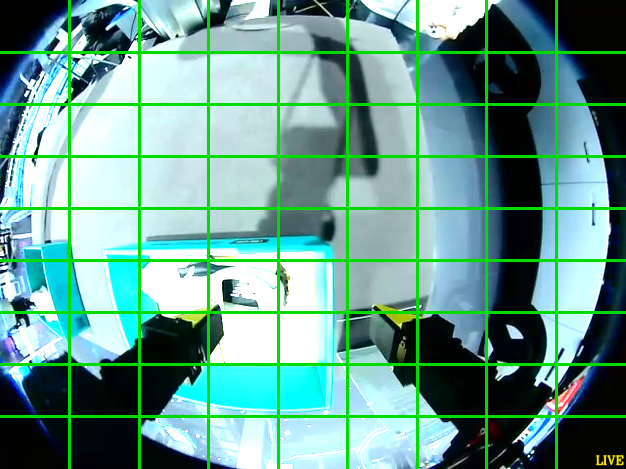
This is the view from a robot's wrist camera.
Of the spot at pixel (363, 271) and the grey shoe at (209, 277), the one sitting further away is the spot at pixel (363, 271).
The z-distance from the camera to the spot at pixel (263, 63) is 14in.
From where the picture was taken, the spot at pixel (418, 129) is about 15in away.
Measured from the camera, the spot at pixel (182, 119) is 13in away.
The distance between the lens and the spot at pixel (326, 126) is 15in.
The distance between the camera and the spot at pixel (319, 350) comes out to 13in.
